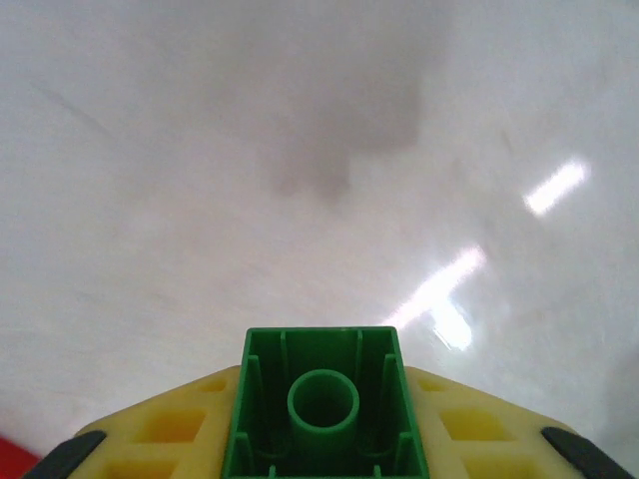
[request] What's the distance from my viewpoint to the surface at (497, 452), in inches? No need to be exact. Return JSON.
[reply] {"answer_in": 2}
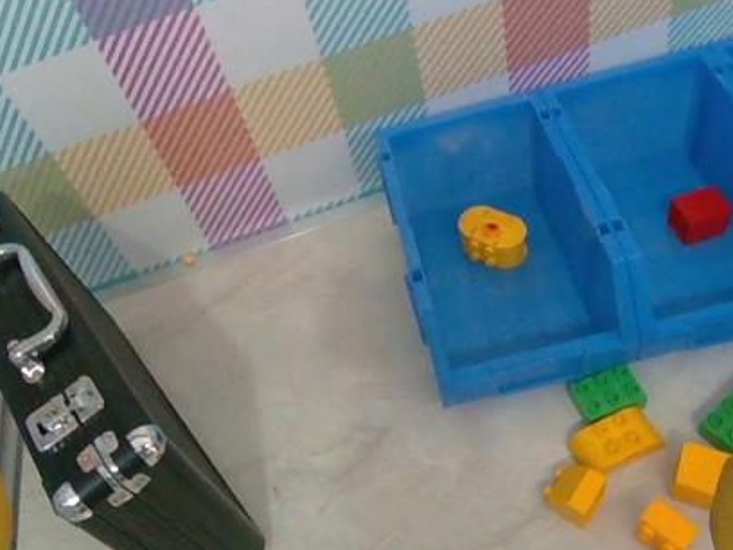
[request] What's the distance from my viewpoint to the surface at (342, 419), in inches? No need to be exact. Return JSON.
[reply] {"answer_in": 24}
